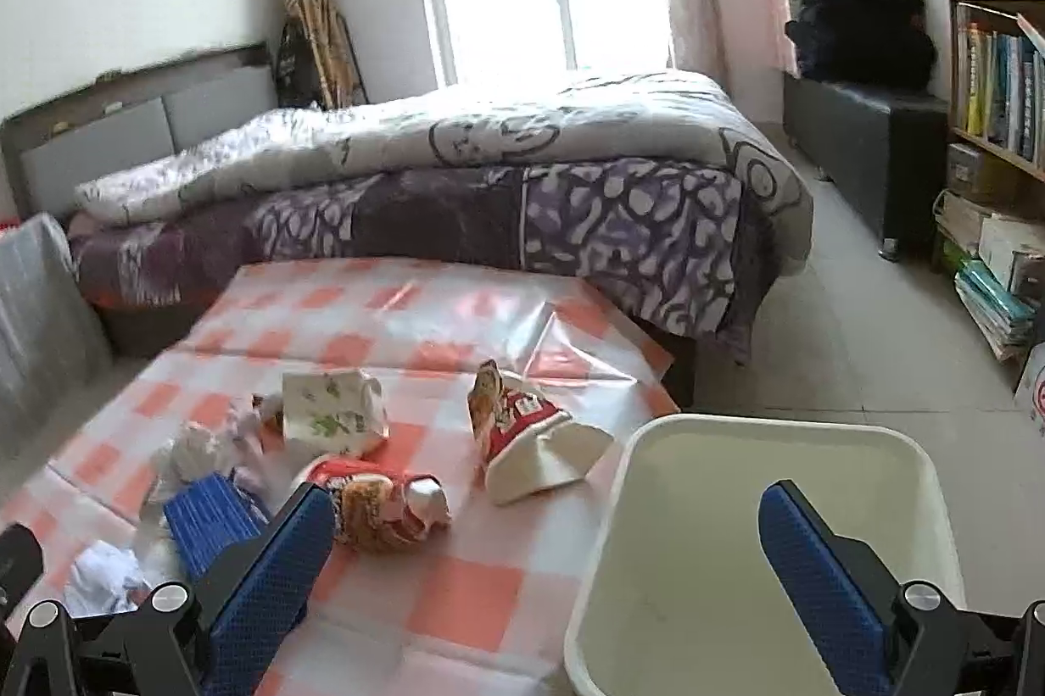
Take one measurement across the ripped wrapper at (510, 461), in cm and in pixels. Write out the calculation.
Physical span: about 7.3 cm
Endpoints: (489, 495), (549, 400)
Span in the image = sqrt((549 - 489)^2 + (495 - 400)^2) = 112 px
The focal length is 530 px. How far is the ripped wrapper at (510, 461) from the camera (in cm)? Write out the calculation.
Depth = focal length * physical span / span in the image = 530 * 7.3 / 112 = 34.5 cm
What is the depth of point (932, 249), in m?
1.051
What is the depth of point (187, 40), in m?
1.697
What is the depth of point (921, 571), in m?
0.255
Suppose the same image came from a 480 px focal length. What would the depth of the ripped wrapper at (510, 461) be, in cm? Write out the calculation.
Depth = focal length * physical span / span in the image = 480 * 7.3 / 112 = 31.3 cm
